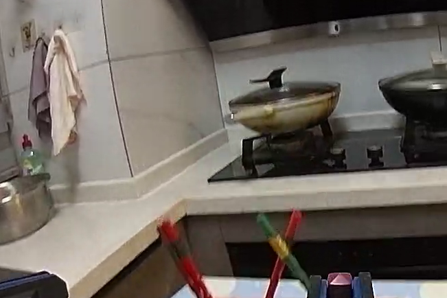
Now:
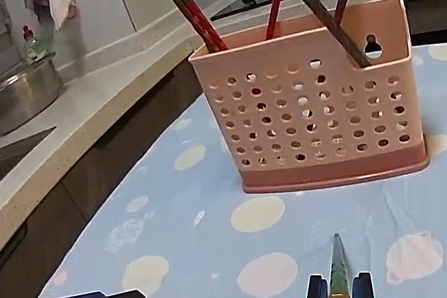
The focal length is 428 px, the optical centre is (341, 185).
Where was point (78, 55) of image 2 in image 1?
[73, 181]
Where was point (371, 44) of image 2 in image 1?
out of view
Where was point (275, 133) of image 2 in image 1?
out of view
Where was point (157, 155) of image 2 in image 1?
out of view
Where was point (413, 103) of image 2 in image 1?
out of view
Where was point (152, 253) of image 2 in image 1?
out of view
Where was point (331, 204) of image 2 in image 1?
out of view
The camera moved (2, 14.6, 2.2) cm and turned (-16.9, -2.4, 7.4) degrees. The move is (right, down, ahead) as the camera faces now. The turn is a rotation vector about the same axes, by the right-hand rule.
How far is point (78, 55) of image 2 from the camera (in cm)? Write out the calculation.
Match in image 1: (73, 181)
Lens distortion: too large to triangulate
Depth by eye ≈ 99.8 cm
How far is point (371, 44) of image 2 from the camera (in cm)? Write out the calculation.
Match in image 1: out of view, so can't triangulate
Depth by eye ≈ 37.9 cm
